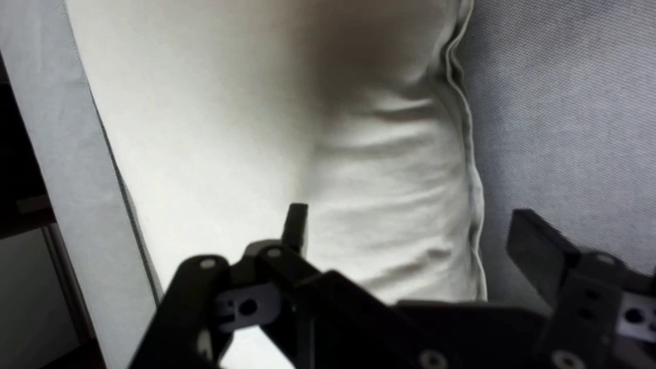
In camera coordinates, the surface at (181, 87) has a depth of 191 mm.
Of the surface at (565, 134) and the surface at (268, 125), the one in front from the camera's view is the surface at (268, 125).
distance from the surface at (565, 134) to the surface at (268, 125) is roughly 175 mm
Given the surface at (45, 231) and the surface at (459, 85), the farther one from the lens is the surface at (45, 231).
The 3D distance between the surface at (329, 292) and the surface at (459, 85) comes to 153 mm.
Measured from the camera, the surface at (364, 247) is 183 mm away.
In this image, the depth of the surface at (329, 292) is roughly 90 mm.
